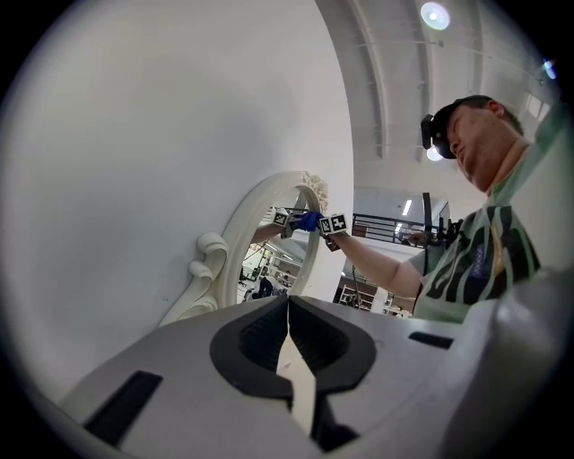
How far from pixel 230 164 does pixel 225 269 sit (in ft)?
0.767

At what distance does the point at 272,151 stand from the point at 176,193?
0.957 ft

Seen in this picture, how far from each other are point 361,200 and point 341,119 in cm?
485.5

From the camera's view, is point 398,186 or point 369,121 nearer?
point 369,121

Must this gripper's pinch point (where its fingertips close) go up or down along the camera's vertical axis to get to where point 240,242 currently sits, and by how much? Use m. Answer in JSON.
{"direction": "up", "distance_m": 0.026}

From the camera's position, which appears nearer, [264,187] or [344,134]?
[264,187]

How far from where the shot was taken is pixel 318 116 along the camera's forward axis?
0.587 metres

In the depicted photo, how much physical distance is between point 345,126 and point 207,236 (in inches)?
58.43

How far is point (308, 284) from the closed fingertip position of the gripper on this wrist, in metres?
0.607

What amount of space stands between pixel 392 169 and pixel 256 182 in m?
5.713

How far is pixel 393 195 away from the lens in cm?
422.4

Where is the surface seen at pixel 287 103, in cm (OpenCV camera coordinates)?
(0.4, -45.4, 38.2)

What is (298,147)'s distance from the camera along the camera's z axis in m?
0.480

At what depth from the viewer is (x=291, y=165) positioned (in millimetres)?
462

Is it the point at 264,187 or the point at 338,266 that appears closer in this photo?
the point at 264,187

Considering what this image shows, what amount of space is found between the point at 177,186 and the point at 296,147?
1.413 ft

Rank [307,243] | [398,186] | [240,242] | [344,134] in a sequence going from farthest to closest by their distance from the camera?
[398,186] → [344,134] → [307,243] → [240,242]

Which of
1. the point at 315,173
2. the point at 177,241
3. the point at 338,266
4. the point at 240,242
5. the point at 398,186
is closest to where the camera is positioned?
the point at 177,241

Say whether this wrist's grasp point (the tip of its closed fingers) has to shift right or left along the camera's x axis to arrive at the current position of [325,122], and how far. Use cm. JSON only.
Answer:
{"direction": "right", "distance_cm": 22.0}

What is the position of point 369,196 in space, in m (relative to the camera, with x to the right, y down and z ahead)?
(3.275, -1.291, 4.741)

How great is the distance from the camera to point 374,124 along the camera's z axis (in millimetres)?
3411

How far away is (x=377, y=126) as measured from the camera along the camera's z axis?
3423mm

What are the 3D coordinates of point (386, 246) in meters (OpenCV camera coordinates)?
(2.698, 0.446, 3.170)

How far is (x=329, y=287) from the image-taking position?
1.328m

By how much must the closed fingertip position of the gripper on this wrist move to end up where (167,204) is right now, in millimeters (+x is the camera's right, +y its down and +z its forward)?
(-218, -97, 82)

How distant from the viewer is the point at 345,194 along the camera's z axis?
1293 millimetres

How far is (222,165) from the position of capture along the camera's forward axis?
0.871 feet
